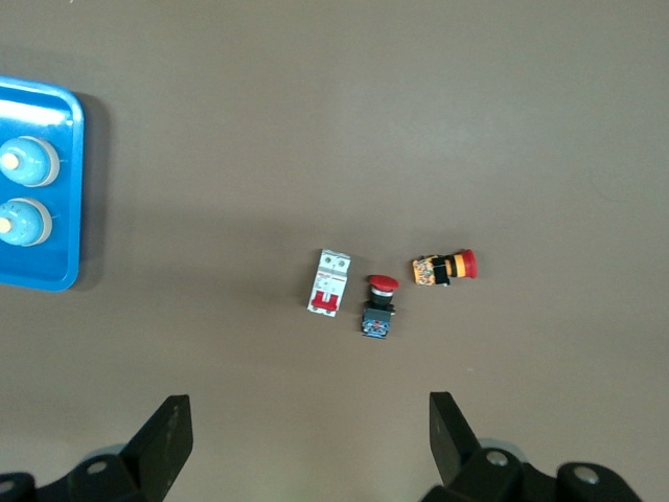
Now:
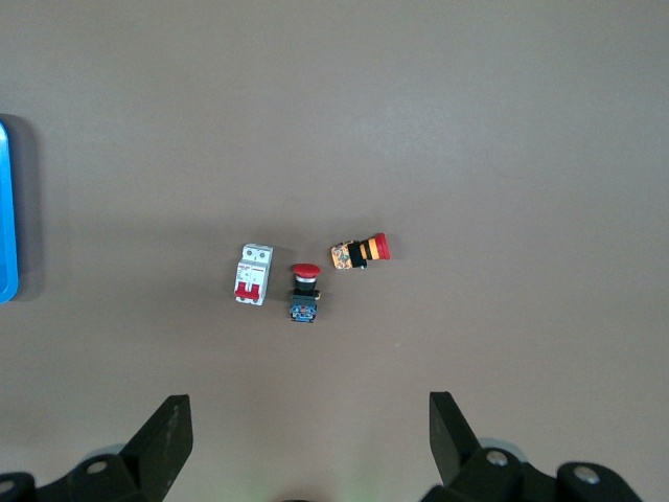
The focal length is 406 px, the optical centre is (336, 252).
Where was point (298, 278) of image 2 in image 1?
[374, 290]
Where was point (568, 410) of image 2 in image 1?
[648, 455]
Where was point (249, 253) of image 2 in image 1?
[327, 260]
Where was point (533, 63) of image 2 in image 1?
[655, 77]
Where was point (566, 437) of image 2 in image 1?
[642, 485]
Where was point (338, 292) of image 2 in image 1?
[414, 309]
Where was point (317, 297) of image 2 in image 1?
[392, 312]
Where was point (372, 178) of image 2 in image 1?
[464, 189]
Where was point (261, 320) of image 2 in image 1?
[332, 332]
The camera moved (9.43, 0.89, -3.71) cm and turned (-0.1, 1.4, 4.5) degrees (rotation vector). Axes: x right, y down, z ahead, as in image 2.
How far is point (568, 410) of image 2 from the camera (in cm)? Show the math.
Same point in image 1: (648, 455)
Lens distortion: small
With the camera's turn undone = (648, 455) rotated by (0.1, -1.4, -4.5) degrees = (647, 426)
Disparity in x = 647 - 568 = 79 px
Pixels from centre = 647 - 336 = 311 px
Depth = (focal length * move right - pixels from centre * move ahead) / disparity = (406 * 9.43 - 311 * (-3.71)) / 79 = (3828.58 - (-1153.81)) / 79 = 4982.39 / 79 = 63.1 cm
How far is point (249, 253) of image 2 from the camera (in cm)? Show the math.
Same point in image 1: (327, 260)
Lens distortion: small
With the camera's turn undone = (327, 260) rotated by (0.1, -1.4, -4.5) degrees = (318, 260)
Disparity in x = 318 - 249 = 69 px
Pixels from centre = 318 - 336 = -18 px
Depth = (focal length * move right - pixels from centre * move ahead) / disparity = (406 * 9.43 - (-18) * (-3.71)) / 69 = (3828.58 - 66.78) / 69 = 3761.8 / 69 = 54.5 cm
